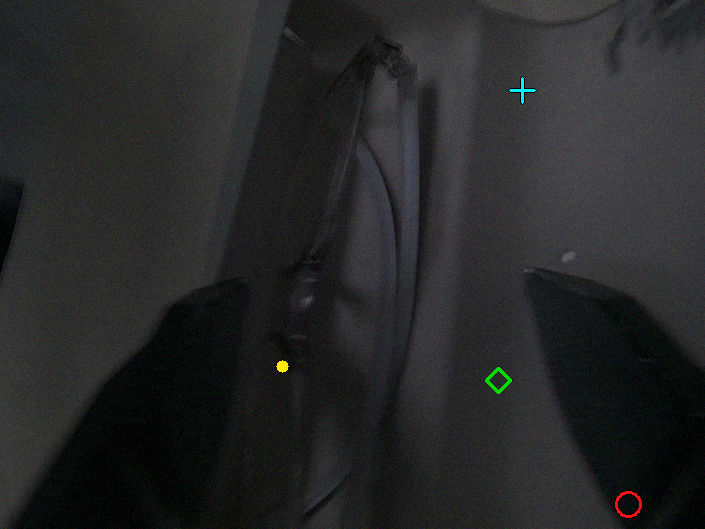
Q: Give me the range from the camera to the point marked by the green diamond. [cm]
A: 9.7
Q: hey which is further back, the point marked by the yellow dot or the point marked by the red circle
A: point marked by the yellow dot
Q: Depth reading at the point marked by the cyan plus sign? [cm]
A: 10.5
